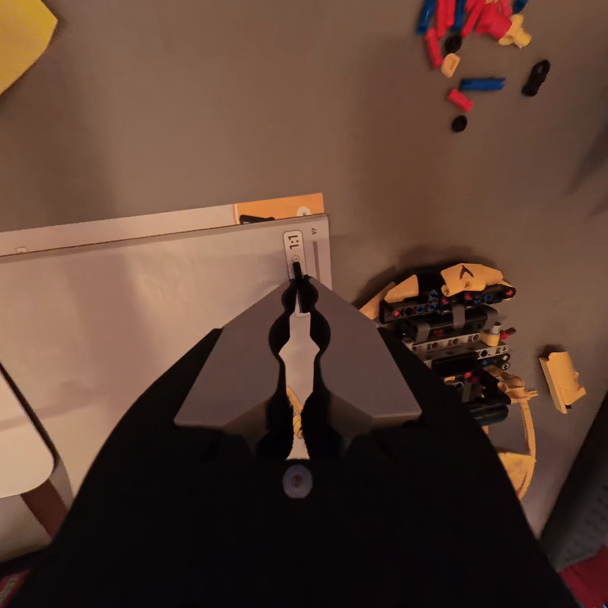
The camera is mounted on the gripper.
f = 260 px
depth of the point at <540, 60>
Measure in cm.
Answer:
Close to 14.1 cm.
The point at <241, 568> or the point at <178, 396>, farther from camera?
Answer:
the point at <178, 396>
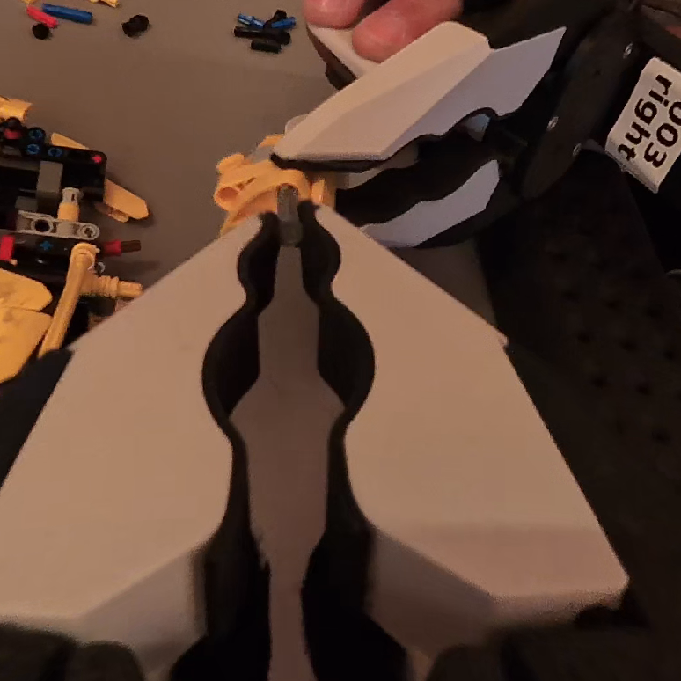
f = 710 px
depth of the point at <322, 670>
Measure in cm.
Answer:
Close to 22.9 cm.
The point at <192, 293> or the point at <75, 166>, farther from camera?
Answer:
the point at <75, 166>
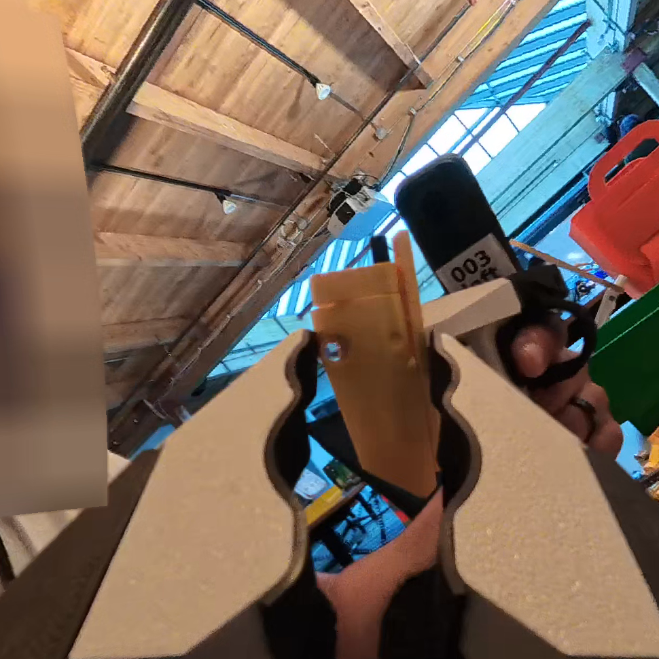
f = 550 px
depth of the point at <30, 649>
Measure in cm.
Answer:
Close to 6.3 cm.
The point at <522, 484> or the point at <404, 244>, farther from camera?
Answer:
the point at <404, 244>
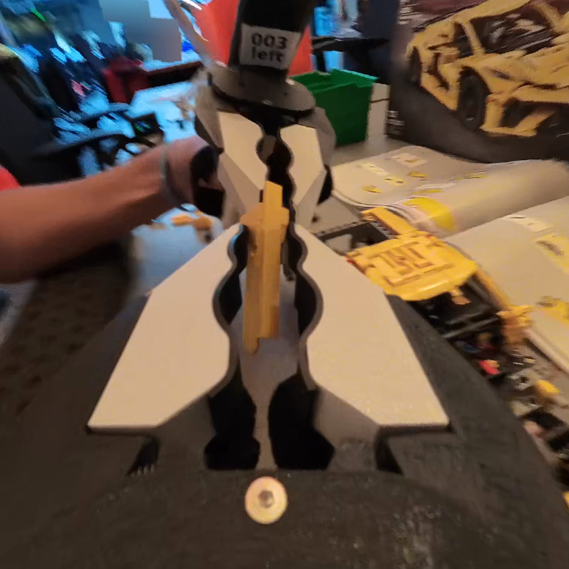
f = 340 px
depth of the point at <501, 106>
Measure in cm.
Answer:
Close to 42.9 cm.
The point at <505, 192> or the point at <229, 110>, farther from camera?
Answer:
the point at <505, 192>
